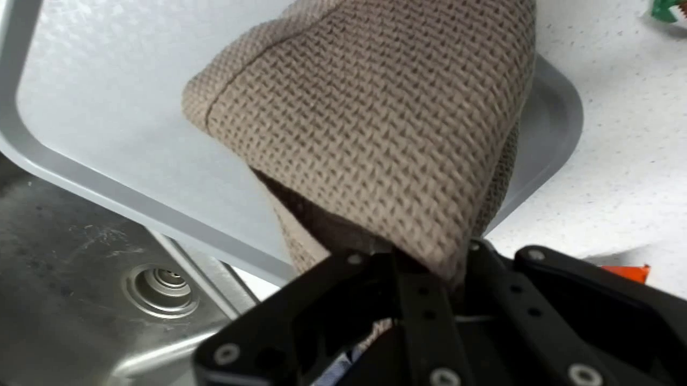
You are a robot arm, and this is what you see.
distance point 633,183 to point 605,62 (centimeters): 12
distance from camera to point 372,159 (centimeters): 13
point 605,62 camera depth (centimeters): 30
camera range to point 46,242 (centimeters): 56
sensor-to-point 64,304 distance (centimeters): 62
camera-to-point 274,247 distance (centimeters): 39
